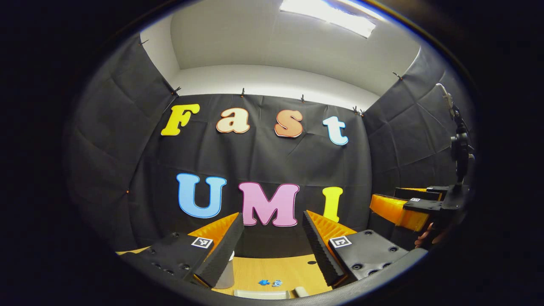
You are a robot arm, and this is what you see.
Taking depth into account, the spot at (323, 137) and the spot at (201, 164) are 81.3 centimeters apart.
The vector from the spot at (251, 222) to the spot at (217, 110) has a length of 87.2 centimeters.
The depth of the spot at (279, 205) is 70.0 centimeters.
